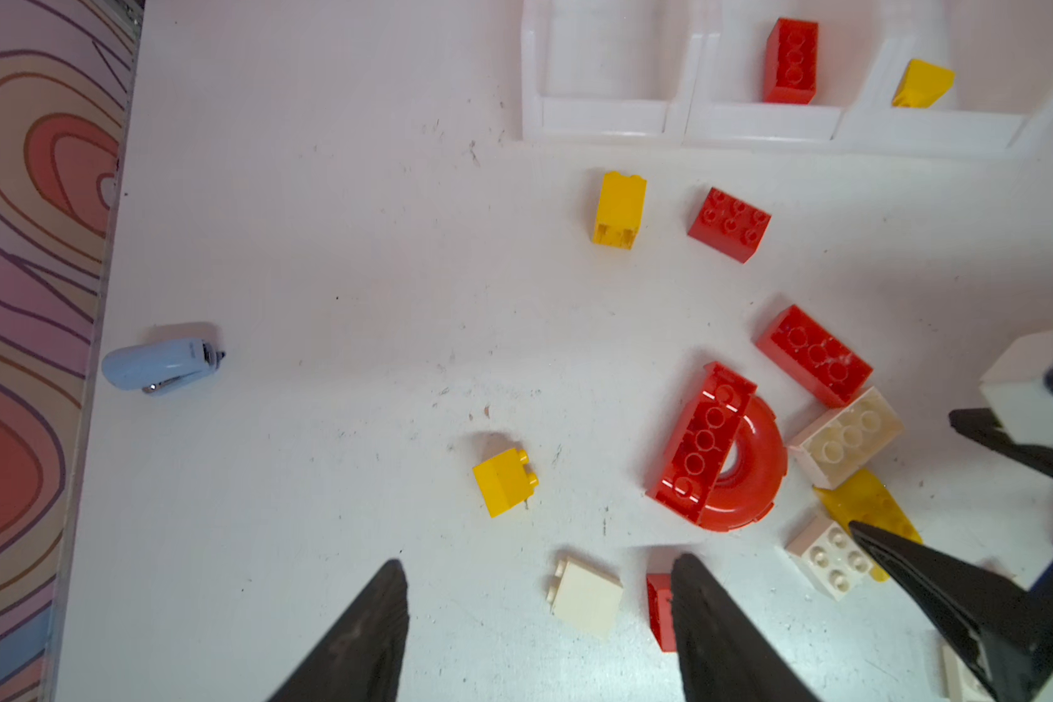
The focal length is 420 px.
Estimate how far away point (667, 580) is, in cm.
26.5
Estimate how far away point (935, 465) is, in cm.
28.6
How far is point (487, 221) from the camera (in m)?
0.337
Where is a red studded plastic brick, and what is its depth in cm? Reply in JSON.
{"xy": [728, 224], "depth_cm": 30.7}
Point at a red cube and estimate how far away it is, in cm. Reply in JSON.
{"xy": [791, 52], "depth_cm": 32.8}
